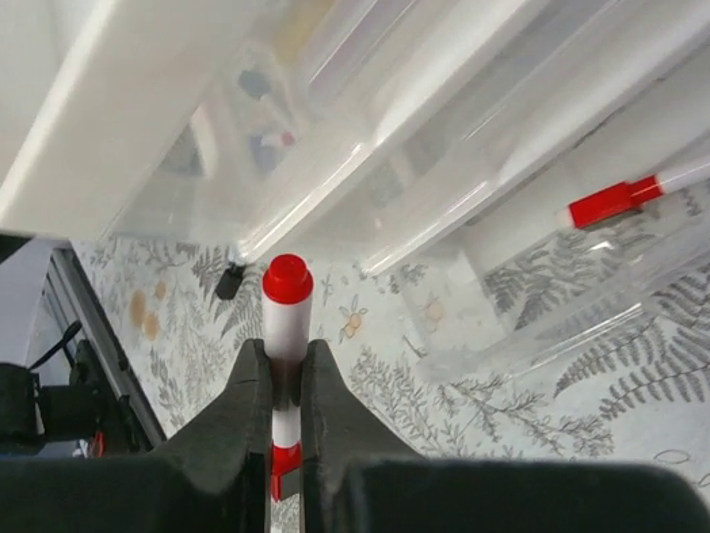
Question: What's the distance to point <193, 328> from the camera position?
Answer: Approx. 51.2 cm.

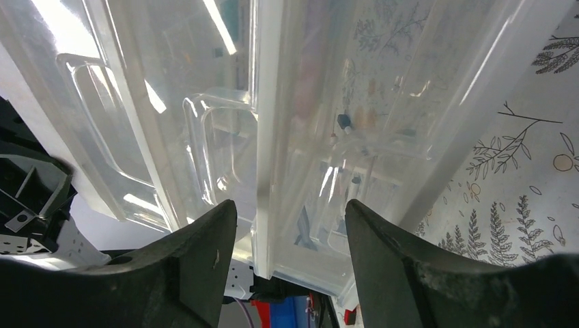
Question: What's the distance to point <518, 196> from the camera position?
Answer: Approx. 15.8 cm.

